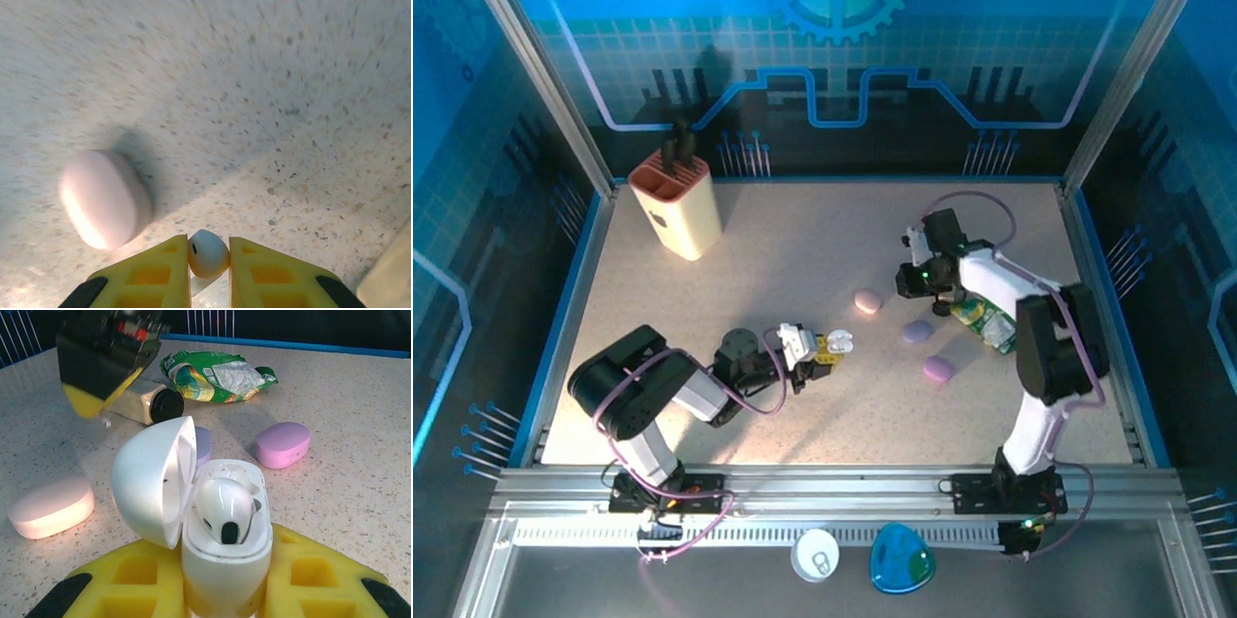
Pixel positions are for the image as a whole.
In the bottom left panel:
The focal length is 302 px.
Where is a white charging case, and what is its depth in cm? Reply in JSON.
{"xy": [225, 547], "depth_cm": 6.0}
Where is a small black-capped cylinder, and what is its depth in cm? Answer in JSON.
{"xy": [147, 402], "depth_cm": 33.6}
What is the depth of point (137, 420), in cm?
35.8
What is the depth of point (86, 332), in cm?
21.9
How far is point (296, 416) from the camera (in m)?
0.368
